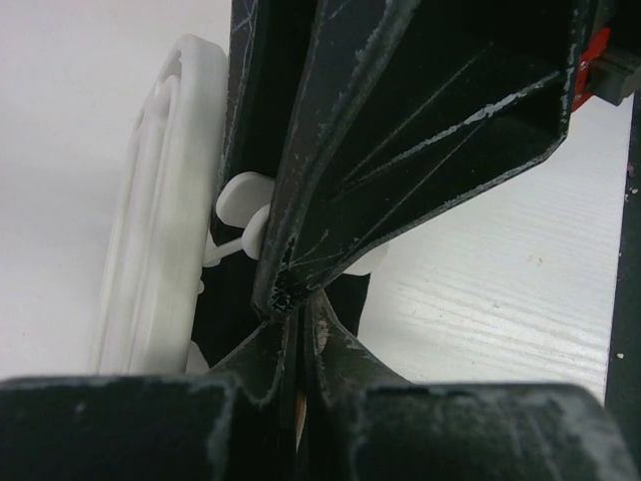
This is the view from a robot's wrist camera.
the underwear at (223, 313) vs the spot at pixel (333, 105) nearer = The spot at pixel (333, 105)
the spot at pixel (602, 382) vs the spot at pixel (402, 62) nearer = The spot at pixel (402, 62)
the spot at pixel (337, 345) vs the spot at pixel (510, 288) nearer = The spot at pixel (337, 345)
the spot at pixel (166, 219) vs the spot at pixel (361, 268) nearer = The spot at pixel (166, 219)
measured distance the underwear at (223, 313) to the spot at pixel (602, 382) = 21.6 centimeters
